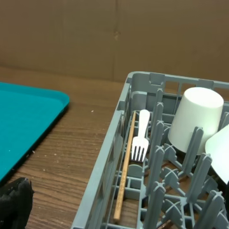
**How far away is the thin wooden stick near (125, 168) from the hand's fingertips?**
The Euclidean distance from the gripper fingertips to the thin wooden stick near (125, 168) is 20.3cm.

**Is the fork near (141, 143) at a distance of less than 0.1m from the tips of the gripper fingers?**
No.

